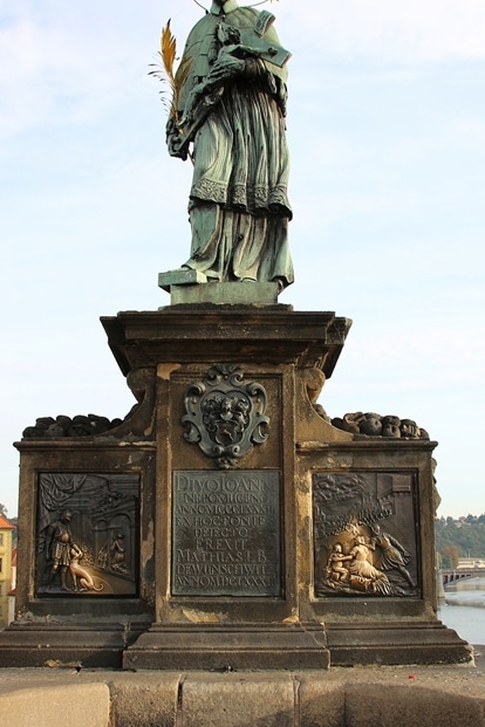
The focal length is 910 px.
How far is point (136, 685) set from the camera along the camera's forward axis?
4.77 metres

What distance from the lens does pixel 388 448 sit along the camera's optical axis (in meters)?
6.01

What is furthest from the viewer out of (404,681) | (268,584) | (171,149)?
(171,149)

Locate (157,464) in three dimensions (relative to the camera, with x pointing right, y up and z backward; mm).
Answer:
(-540, -641, -5811)

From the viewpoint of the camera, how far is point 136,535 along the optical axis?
586 centimetres

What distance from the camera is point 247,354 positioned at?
5904 mm

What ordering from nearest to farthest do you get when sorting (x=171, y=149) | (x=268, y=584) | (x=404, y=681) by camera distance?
1. (x=404, y=681)
2. (x=268, y=584)
3. (x=171, y=149)

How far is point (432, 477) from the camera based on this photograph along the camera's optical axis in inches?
237

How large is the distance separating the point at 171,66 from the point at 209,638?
14.3 ft

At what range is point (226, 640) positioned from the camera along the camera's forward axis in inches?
214

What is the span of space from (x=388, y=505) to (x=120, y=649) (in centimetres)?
193

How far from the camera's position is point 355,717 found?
15.2 ft

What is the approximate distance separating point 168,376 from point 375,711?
96.1 inches

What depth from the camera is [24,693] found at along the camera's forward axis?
14.2 ft

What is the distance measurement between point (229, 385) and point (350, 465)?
0.95 meters

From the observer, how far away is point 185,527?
5741 millimetres

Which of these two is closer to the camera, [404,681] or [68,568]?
[404,681]

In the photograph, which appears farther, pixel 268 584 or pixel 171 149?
pixel 171 149

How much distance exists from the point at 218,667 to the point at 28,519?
1.61m

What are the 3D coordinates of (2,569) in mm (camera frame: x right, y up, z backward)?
(-15542, -13381, -59227)

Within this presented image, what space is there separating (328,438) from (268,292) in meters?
1.14

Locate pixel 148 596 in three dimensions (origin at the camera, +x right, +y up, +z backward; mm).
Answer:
(-595, -1471, -5747)
